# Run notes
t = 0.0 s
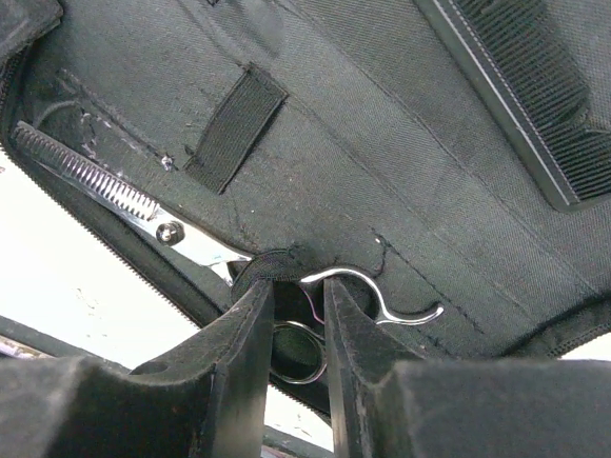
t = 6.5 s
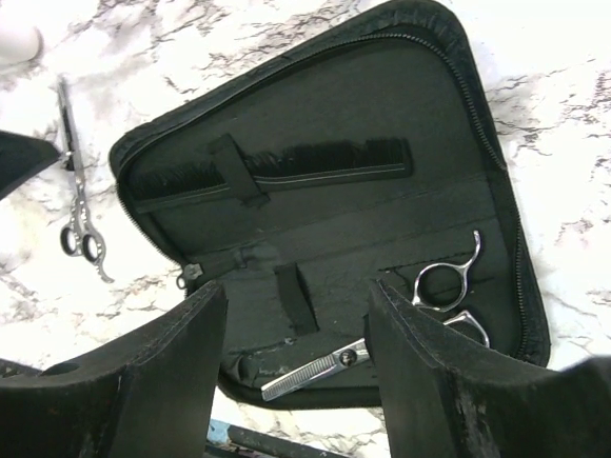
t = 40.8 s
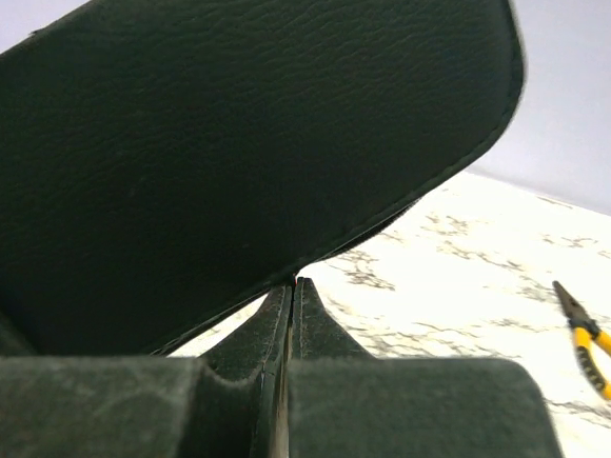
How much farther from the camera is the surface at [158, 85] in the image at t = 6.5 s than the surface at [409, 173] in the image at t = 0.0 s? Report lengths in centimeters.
15.3
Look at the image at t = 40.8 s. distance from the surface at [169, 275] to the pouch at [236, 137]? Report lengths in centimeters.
4.6
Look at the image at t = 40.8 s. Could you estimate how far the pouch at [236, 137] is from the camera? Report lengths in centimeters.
11.6
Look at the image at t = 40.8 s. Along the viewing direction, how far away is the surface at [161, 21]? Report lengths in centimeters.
10.4
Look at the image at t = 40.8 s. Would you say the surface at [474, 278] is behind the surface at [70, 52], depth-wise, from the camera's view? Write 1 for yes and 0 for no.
1
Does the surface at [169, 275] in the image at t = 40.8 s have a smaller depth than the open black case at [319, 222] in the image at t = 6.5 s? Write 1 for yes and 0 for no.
1
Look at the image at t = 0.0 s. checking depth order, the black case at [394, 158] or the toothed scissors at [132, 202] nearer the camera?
black case
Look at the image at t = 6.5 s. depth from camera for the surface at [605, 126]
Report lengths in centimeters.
17.4
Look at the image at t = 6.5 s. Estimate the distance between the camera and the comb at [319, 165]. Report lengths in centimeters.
22.0
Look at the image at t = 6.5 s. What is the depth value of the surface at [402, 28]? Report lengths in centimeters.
17.6
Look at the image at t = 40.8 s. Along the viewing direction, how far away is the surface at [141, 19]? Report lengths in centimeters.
10.3
